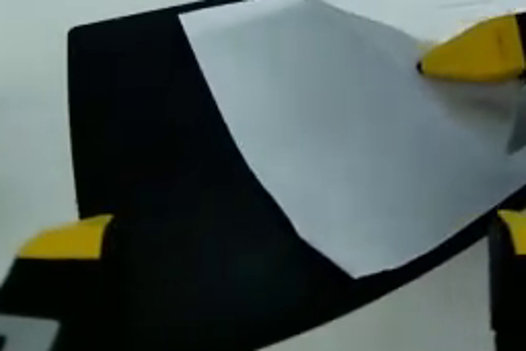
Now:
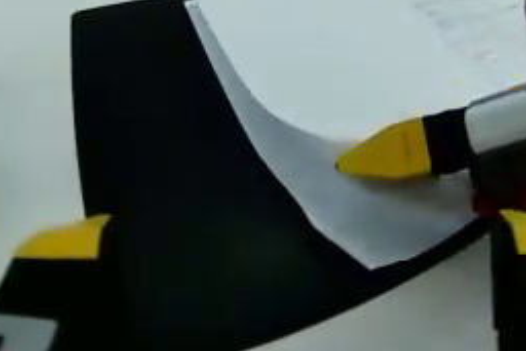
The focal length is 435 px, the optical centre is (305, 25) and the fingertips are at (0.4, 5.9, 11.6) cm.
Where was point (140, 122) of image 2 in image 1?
[135, 135]
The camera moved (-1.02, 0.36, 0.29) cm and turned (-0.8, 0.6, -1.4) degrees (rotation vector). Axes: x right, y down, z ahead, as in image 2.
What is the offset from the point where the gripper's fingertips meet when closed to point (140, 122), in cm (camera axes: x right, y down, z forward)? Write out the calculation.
In image 1: (135, 135)
Lens distortion: too large to triangulate
Depth by eye ≈ 27.1 cm
Right of the camera ≈ -11.0 cm
Down from the camera ≈ 6.5 cm
From the fingertips = (right, down, depth) - fingertips = (-11.0, 6.5, 27.1) - (0.4, 5.9, 11.6) = (-11.4, 0.6, 15.5) cm
Would the fingertips close on that exact spot? no
